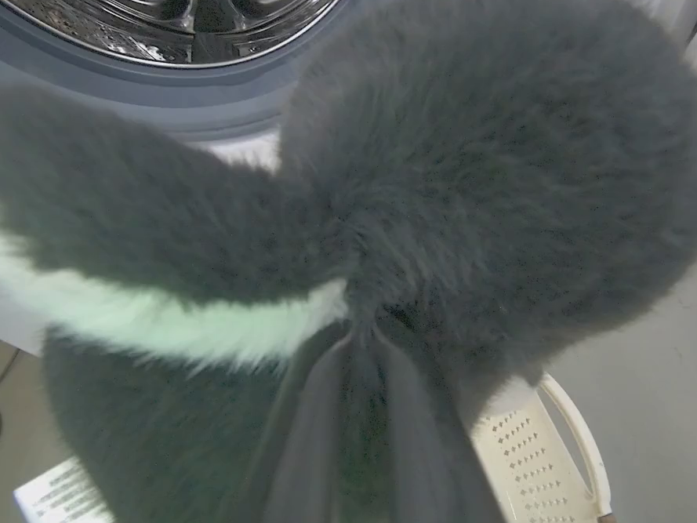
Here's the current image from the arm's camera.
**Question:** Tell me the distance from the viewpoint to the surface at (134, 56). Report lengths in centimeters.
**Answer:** 30.6 centimeters

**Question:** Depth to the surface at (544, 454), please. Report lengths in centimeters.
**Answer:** 31.6 centimeters

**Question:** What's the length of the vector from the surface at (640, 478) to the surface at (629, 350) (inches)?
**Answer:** 5.7 inches

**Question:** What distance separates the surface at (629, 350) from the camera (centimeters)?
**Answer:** 45.1 centimeters

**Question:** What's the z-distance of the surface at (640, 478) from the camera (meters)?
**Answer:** 0.379 meters

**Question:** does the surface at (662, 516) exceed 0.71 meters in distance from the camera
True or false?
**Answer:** False

